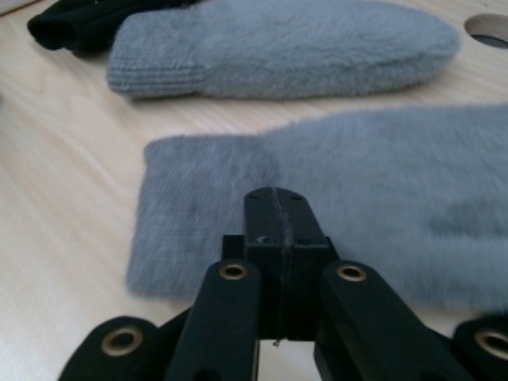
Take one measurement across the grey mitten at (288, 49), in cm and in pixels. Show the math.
Actual size ≈ 20.9 cm
Edge pixels: (113, 49), (457, 49)
Size in the image = 457 − 113 = 344 px
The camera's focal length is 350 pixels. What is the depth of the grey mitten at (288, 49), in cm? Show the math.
Distance from the camera = focal length × actual size / size in the image = 350 × 20.9 / 344 = 21.3 cm
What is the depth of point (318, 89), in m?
0.21
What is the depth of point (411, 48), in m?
0.20
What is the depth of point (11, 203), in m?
0.19
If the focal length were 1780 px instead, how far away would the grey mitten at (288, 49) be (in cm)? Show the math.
Distance from the camera = focal length × actual size / size in the image = 1780 × 20.9 / 344 = 108.1 cm
